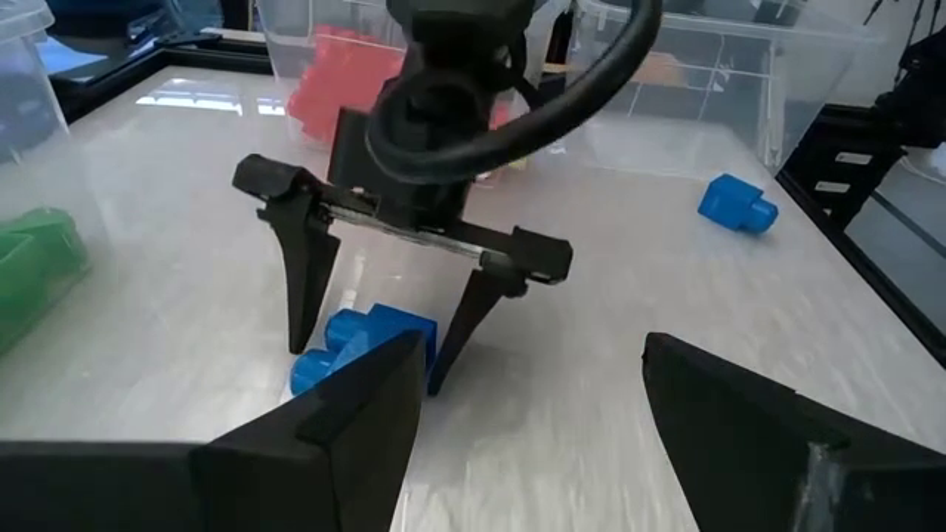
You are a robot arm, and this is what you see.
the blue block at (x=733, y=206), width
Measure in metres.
0.041 m

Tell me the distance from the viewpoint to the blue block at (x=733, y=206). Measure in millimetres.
414 mm

